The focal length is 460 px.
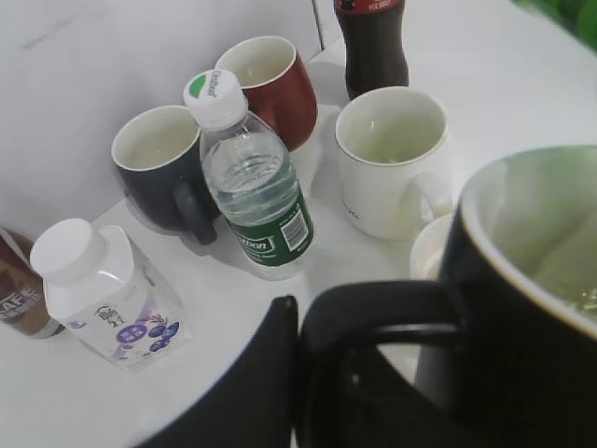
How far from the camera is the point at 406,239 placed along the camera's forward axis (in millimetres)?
361

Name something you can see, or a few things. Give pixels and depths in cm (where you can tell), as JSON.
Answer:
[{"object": "water bottle", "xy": [252, 177]}, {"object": "cola bottle", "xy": [371, 42], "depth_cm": 40.1}, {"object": "small dark mug", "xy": [158, 163]}, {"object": "white carton bottle", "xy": [103, 289], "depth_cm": 27.9}]

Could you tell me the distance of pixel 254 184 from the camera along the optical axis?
0.940 feet

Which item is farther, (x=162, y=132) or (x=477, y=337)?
(x=162, y=132)

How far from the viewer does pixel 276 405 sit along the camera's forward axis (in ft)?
0.235

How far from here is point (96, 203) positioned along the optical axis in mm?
449

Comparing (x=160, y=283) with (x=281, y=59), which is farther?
(x=281, y=59)

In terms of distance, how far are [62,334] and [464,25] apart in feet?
1.657

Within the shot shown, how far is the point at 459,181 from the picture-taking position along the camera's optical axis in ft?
1.270

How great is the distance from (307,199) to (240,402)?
0.344m

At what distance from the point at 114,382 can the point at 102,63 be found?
0.257m

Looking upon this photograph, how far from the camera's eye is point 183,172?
1.171ft

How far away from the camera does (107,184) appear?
447mm

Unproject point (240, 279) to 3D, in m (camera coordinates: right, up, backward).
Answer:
(-0.048, -0.059, -0.375)

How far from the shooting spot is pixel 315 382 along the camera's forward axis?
0.291 feet

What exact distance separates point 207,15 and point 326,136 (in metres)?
0.161

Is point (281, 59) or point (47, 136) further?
point (281, 59)

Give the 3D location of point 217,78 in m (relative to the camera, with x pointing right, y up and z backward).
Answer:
(-0.045, 0.072, -0.257)
